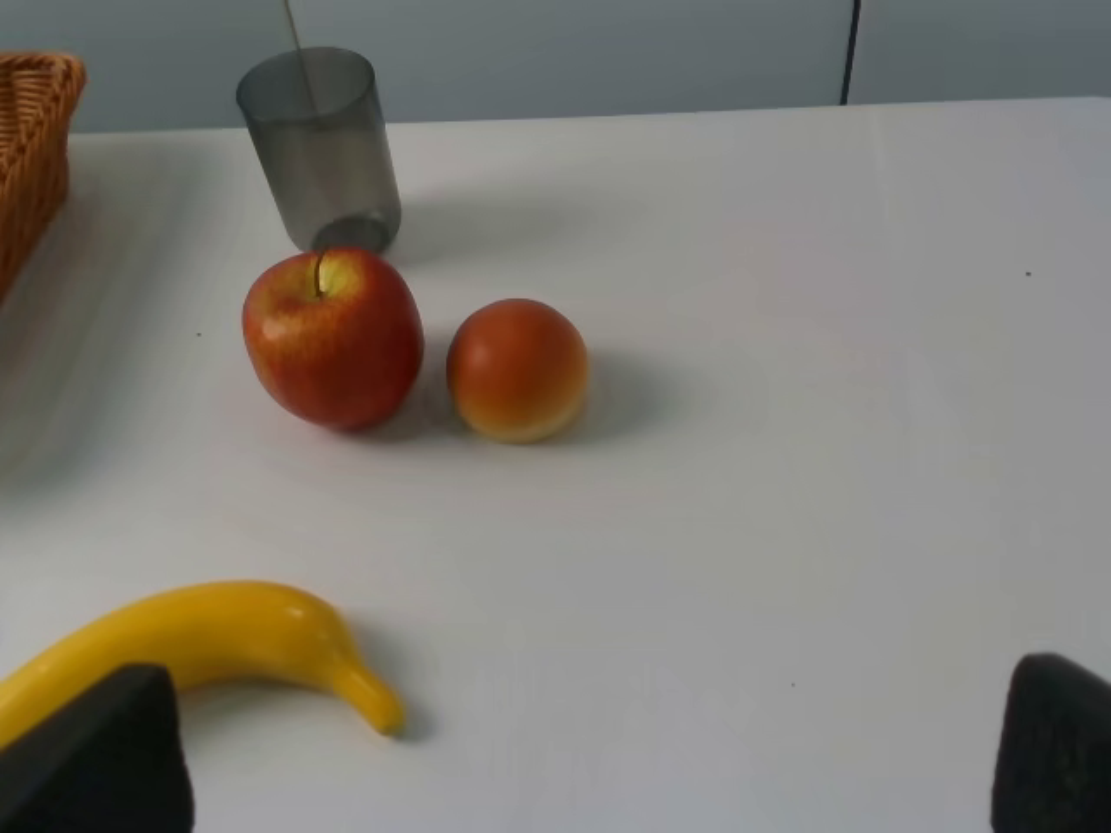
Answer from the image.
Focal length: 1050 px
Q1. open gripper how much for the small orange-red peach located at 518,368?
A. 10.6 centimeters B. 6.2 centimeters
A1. B. 6.2 centimeters

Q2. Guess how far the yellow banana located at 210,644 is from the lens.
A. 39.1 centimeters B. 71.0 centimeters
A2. A. 39.1 centimeters

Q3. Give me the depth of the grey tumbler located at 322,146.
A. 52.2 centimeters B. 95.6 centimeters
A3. A. 52.2 centimeters

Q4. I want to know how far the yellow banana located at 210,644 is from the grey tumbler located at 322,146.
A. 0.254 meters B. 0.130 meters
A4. A. 0.254 meters

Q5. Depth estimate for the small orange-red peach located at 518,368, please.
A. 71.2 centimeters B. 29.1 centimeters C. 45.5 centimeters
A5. C. 45.5 centimeters

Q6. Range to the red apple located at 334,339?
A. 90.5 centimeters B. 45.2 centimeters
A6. B. 45.2 centimeters

